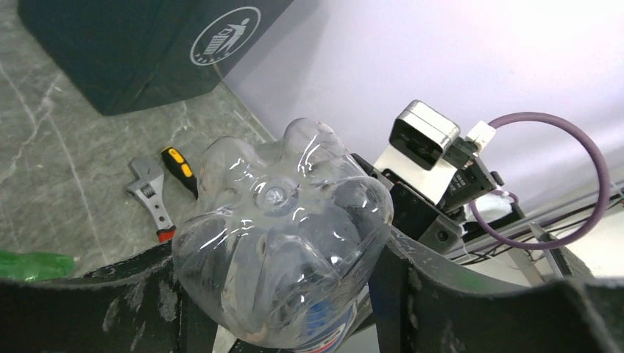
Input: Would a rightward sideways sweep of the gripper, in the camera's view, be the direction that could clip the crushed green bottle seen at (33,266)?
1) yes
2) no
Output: 2)
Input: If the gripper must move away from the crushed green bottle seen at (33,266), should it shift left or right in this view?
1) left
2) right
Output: 2)
